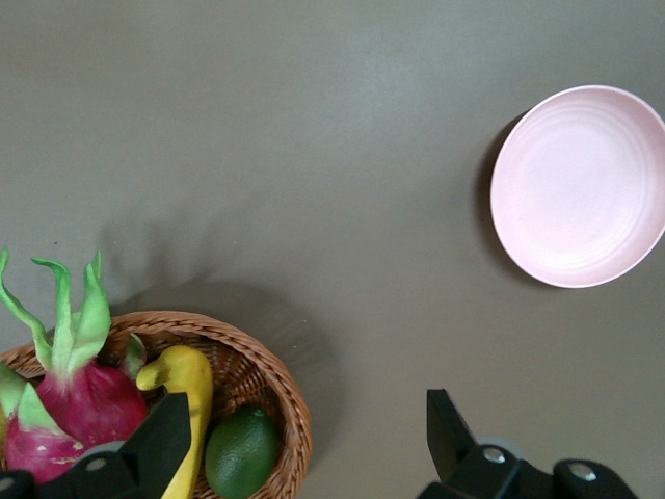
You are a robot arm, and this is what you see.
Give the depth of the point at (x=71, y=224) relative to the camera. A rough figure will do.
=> 37cm
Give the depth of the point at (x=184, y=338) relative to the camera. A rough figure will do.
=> 39cm
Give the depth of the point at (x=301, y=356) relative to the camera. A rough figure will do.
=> 41cm
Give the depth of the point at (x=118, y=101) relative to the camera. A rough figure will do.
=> 36cm
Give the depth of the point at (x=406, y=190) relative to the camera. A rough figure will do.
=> 40cm
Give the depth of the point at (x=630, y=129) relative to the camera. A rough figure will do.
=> 40cm
